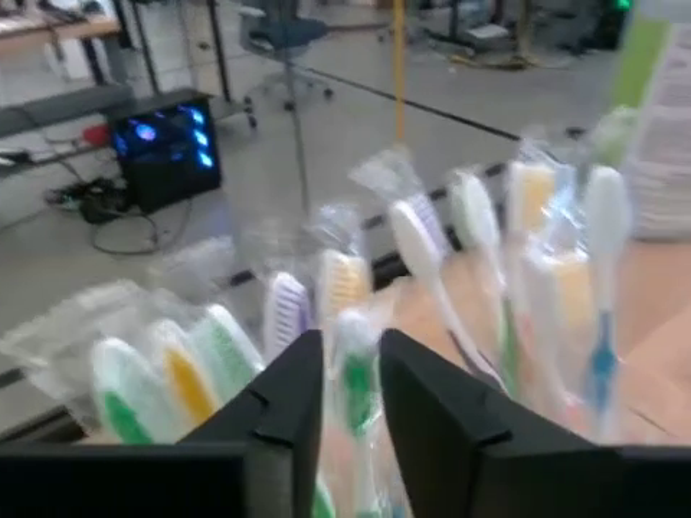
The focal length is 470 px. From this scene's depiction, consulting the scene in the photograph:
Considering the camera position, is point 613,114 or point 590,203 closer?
point 590,203

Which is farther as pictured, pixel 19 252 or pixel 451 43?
pixel 451 43

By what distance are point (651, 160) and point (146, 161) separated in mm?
2143

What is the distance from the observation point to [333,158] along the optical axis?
8.671ft

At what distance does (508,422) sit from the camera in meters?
0.065

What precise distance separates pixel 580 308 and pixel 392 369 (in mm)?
83

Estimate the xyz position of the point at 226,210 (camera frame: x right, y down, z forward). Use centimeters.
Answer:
(-57.8, -23.3, 221.6)

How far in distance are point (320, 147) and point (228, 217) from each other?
87.7cm

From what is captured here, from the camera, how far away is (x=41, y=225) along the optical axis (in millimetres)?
2182

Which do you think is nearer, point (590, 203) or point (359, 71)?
point (590, 203)

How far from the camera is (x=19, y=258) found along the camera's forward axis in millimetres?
1950

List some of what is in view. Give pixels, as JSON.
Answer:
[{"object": "green toothbrush", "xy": [351, 366]}]

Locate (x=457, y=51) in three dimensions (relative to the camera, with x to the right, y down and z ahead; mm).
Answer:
(954, -1804, 4144)

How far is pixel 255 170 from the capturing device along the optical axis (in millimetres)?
2568

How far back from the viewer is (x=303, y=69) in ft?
13.705

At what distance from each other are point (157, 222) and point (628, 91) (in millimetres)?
2074

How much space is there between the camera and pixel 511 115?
3042mm

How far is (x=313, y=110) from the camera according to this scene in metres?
3.321
